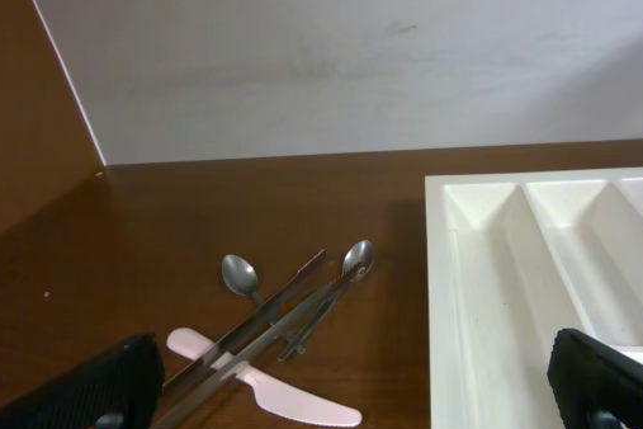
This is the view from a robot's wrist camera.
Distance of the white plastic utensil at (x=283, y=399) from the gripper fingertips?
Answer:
about 20.7 cm
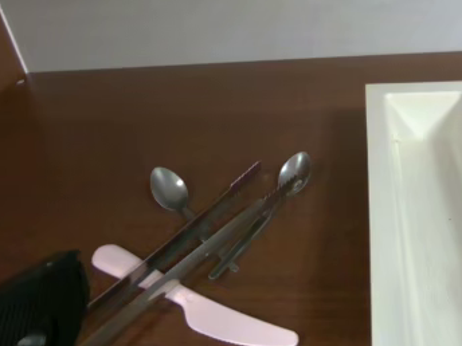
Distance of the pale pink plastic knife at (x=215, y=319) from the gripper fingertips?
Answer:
about 20.8 cm
